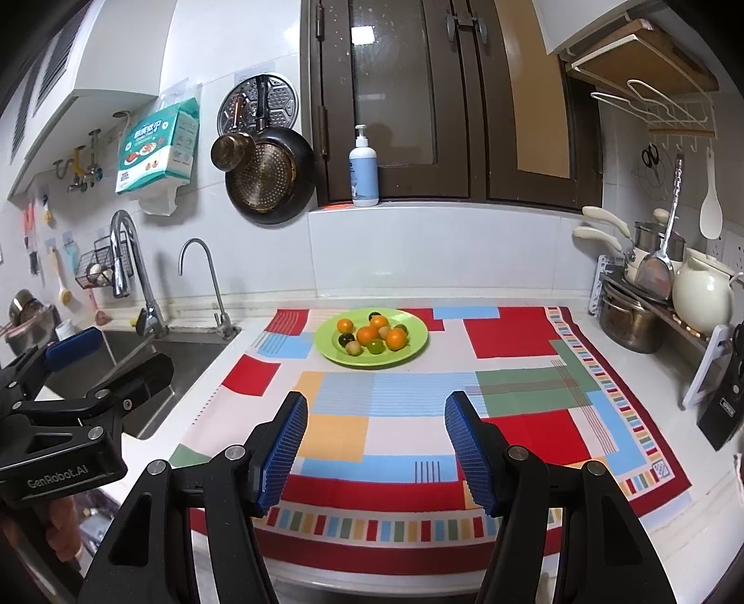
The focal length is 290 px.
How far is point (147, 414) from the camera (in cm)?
36.8
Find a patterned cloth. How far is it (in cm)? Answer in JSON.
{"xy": [511, 333], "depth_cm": 55.6}
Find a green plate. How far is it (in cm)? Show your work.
Position in the image: (415, 345)
Opposite edges: (314, 338), (428, 338)
Size in pixels = 428 - 314 = 114 px
Real size ≈ 21.9 cm
Depth = focal length · real size / size in pixels = 290 · 21.9 / 114 = 55.7 cm
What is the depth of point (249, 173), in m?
0.51
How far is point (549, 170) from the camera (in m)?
0.55
